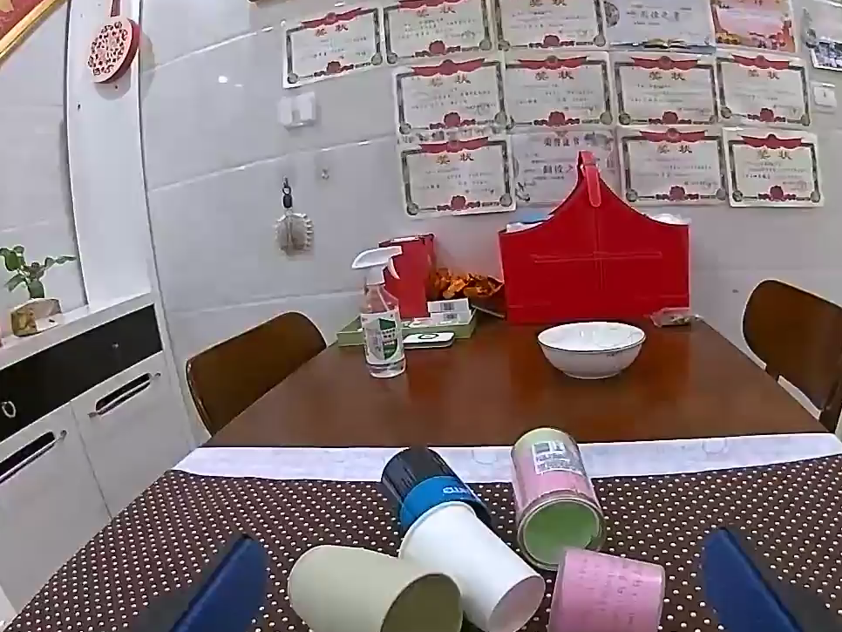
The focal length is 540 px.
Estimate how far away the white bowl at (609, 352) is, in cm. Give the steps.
Real span ≈ 14.8 cm
Opposite edges: (543, 350), (640, 350)
Span in pixels = 640 − 543 = 97 px
Depth = focal length × real span ÷ span in pixels = 540 × 14.8 ÷ 97 = 82.4 cm
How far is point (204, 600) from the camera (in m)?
0.092
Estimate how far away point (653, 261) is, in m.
1.107
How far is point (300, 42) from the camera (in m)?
1.192
